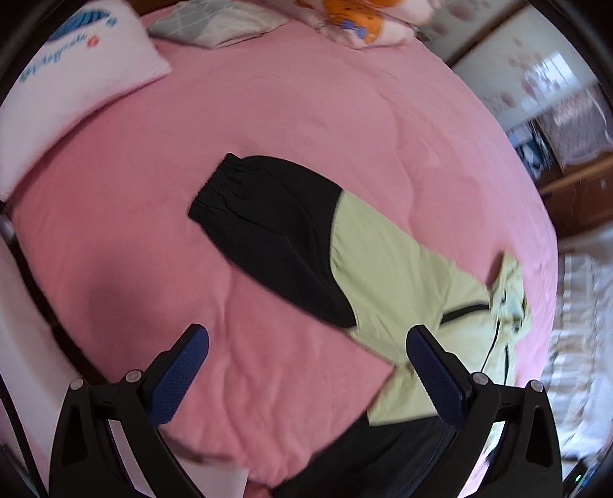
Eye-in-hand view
Operator: Does pixel [402, 68] fall at a range of less than 53 inches from the camera? Answer yes or no.
Robot: Yes.
Operator: the depth at pixel [145, 125]?
Robot: Around 10.5 inches.
Operator: Q: distance between pixel [254, 160] and pixel [207, 361]?
Robot: Around 10.3 inches.
Operator: Please tell me the depth of pixel [188, 431] as seen from the camera.
Robot: Around 8.1 inches.
Operator: What is the distance between the camera and pixel [207, 361]?
Robot: Around 9.4 inches.
Operator: how far is it pixel [145, 125] to pixel [188, 431]
Robot: Around 17.2 inches.
Operator: Compare the depth of pixel [364, 143] and pixel [205, 207]; which is closer to the camera?
Robot: Pixel [205, 207].
Operator: Give me the depth of pixel [254, 160].
Robot: Around 11.7 inches.
